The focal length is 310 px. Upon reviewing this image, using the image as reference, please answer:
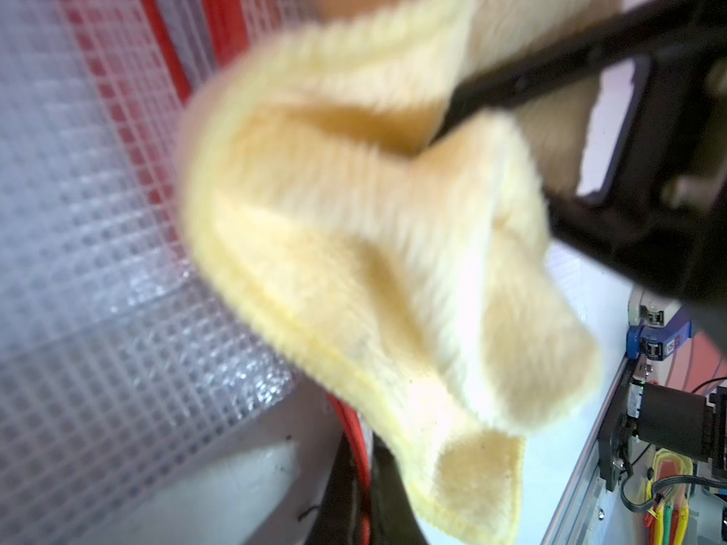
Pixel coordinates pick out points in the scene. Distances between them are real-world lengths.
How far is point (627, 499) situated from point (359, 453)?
50.9 cm

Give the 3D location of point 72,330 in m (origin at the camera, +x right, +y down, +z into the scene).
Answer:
(-0.050, 0.009, 0.052)

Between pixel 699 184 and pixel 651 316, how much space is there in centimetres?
41.3

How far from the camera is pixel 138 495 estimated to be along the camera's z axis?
61 millimetres

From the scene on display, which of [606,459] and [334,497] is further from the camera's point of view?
[606,459]

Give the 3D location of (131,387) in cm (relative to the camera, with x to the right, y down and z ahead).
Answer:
(-4.5, 2.1, 5.9)

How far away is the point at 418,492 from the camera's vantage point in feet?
0.30

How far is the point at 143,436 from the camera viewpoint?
6.1cm

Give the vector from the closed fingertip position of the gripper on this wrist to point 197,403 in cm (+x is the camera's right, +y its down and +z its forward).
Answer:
(-3.5, -2.2, -2.8)

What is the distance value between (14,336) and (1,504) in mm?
26

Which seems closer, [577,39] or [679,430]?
[577,39]

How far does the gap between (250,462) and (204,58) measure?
86 millimetres

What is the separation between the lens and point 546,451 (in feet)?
0.72

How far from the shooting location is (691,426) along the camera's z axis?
0.32 metres

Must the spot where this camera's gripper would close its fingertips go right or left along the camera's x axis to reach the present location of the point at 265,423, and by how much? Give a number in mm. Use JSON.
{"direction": "left", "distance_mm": 24}

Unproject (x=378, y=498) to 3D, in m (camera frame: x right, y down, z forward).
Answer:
(0.003, 0.045, 0.066)

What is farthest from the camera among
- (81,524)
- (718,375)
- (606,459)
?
(718,375)

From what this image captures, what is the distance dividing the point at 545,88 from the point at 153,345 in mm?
98

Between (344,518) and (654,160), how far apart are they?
103mm

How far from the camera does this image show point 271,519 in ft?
0.27

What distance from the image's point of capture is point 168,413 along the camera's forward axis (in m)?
0.06

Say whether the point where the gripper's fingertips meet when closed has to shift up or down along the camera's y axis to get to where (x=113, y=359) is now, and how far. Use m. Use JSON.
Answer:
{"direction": "up", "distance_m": 0.034}

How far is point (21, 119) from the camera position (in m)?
0.04

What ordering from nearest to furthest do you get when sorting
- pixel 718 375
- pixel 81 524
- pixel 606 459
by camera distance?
pixel 81 524 → pixel 606 459 → pixel 718 375

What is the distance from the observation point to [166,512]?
0.07 metres

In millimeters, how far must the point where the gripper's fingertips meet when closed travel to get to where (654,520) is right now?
717

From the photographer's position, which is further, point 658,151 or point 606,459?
point 606,459
